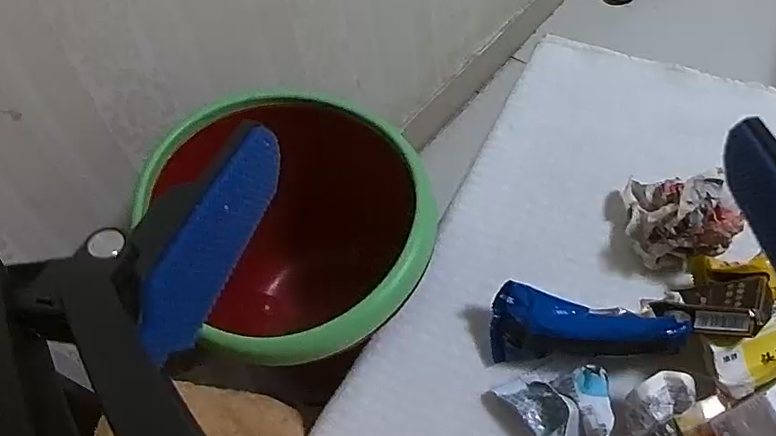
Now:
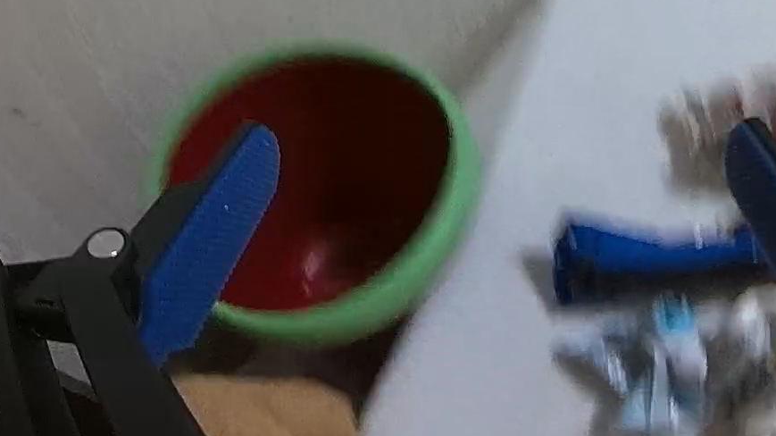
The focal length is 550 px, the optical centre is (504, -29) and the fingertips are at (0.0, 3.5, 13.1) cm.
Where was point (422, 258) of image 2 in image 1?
[379, 300]
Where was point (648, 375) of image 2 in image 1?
[561, 428]
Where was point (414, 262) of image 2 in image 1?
[372, 302]
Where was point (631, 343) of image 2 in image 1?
[551, 399]
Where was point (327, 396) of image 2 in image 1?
[282, 411]
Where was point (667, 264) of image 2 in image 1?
[593, 332]
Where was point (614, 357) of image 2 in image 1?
[535, 409]
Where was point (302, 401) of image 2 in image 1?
[260, 413]
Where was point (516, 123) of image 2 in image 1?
[475, 189]
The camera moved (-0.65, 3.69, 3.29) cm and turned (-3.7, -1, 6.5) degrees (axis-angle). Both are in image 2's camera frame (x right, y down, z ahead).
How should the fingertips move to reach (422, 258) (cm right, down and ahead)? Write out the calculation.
Same point in image 1: (379, 300)
Lens distortion: too large to triangulate
Depth by eye ≈ 27.3 cm
Right of the camera ≈ -4.6 cm
Down from the camera ≈ 16.0 cm
From the fingertips = (right, down, depth) − fingertips = (-4.6, 16.0, 27.3) − (0.0, 3.5, 13.1) = (-4.6, 12.5, 14.2) cm
Is that point where the fingertips would close? no
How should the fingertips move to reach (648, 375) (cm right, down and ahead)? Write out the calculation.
Same point in image 1: (561, 428)
Lens distortion: significant, but it mostly cancels in the depth
With the camera's turn undone = (561, 428) rotated by (3.7, 1, -6.5) degrees = (615, 363)
Disparity in x = 615 − 648 = -33 px
Pixels from centre = 615 − 504 = 111 px
Depth = (focal length × move right − pixels from centre × move ahead) ÷ disparity = (550 × (-0.65) − 111 × 3.29) ÷ (-33) = (-357.5 − 365.19) ÷ (-33) = -722.69 ÷ (-33) = 21.9 cm
Right of the camera ≈ 7.4 cm
Down from the camera ≈ 20.8 cm
From the fingertips = (right, down, depth) − fingertips = (7.4, 20.8, 21.9) − (0.0, 3.5, 13.1) = (7.4, 17.3, 8.8) cm
Is that point where the fingertips would close? no
